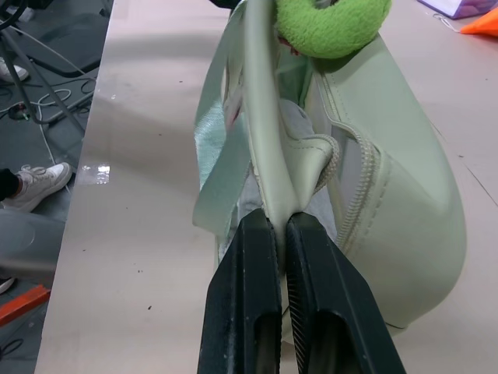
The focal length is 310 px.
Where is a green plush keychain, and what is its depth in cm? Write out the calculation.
Pixel: (332, 31)
Opposite edges: (278, 29), (378, 29)
Size in pixels = 378 - 278 = 100 px
Real size ~ 4.6 cm
Depth = focal length * real size / size in pixels = 310 * 4.6 / 100 = 14.3 cm
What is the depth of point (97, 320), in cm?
20.9
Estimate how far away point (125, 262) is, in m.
0.235
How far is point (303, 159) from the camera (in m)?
0.102
